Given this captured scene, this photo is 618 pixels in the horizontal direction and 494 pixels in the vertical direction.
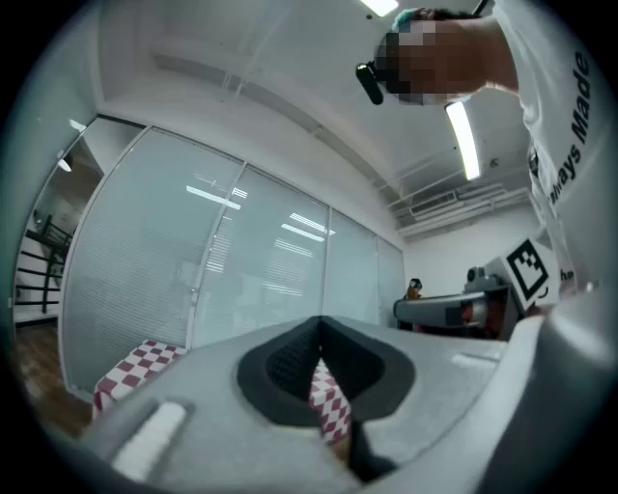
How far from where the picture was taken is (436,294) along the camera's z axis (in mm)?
2196

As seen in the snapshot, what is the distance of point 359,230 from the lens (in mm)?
2085

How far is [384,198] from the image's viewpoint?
2.92 meters

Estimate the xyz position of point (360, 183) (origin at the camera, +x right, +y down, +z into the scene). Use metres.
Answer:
(0.817, -1.103, 2.409)

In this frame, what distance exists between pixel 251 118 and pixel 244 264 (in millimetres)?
1756

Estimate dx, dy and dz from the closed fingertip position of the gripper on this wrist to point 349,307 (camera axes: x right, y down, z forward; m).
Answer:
(0.396, 0.674, 1.501)

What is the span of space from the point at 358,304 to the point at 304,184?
160.5 centimetres

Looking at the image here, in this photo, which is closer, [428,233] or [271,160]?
[271,160]

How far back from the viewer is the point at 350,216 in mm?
1967

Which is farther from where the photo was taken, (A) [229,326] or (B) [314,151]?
(B) [314,151]

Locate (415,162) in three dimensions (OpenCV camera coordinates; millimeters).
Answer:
(1692, -1397, 1954)

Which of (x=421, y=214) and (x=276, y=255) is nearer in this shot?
(x=276, y=255)

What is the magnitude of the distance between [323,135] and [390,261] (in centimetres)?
242.4

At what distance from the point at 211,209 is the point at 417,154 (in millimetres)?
2845

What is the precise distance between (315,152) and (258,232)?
1.47 m

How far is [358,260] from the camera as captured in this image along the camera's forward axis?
75.19 inches

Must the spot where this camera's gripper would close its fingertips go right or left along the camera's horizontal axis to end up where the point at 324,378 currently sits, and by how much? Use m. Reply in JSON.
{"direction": "right", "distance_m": 0.053}

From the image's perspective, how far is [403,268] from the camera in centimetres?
274.3

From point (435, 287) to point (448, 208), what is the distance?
1.49 meters

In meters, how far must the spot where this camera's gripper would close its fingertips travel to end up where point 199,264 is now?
1.12

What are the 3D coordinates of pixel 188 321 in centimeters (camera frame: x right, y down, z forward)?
(-83.3, 50.6, 71.9)

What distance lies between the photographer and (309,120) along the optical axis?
1742mm

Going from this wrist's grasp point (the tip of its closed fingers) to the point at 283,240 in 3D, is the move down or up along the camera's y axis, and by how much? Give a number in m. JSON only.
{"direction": "up", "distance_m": 0.100}

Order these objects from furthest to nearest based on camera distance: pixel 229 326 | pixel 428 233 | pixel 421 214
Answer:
1. pixel 428 233
2. pixel 421 214
3. pixel 229 326

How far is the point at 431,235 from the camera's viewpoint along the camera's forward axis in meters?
2.67

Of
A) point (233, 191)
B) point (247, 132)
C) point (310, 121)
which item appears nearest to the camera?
point (233, 191)

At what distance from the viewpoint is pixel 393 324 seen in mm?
2118
